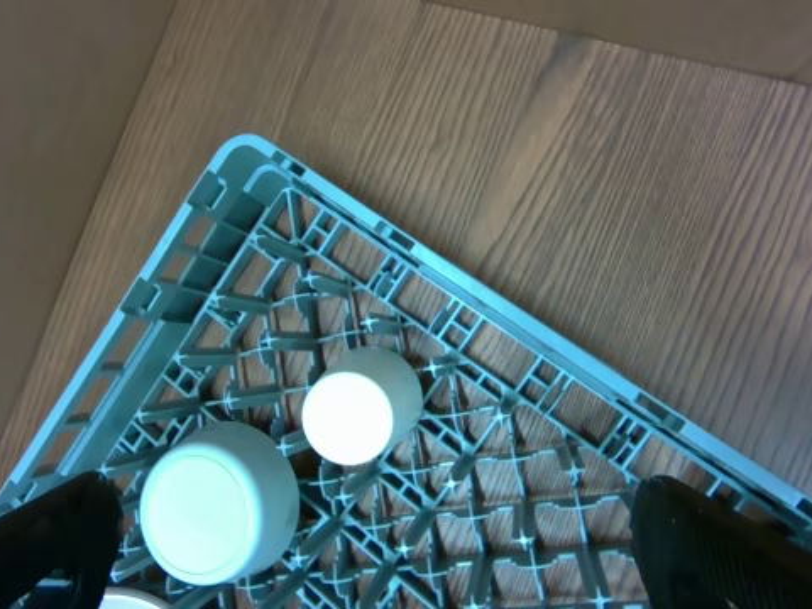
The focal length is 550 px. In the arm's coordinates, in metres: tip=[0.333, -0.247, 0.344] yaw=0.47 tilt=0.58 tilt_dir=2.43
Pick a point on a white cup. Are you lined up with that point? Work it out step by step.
White cup: at (351, 416)
Going straight down, the gripper lands at: (483, 390)
Offset right in the image ≈ -0.073 m
Offset up in the image ≈ -0.010 m
Image right, in the arm's axes = (cos(yaw), sin(yaw)) = (cos(0.47), sin(0.47)) = (0.892, 0.453)
Image up, in the arm's axes = (-sin(yaw), cos(yaw)) = (-0.453, 0.892)
Move = offset right * image right + offset up * image up = -0.073 * (0.892, 0.453) + (-0.010) * (-0.453, 0.892) = (-0.061, -0.042) m
Target = tip + move = (0.333, -0.247) + (-0.061, -0.042) = (0.272, -0.289) m
Length of the move = sqrt((-0.061)^2 + (-0.042)^2) = 0.074 m
Lined up (within 0.02 m)? 0.074 >= 0.02, so no
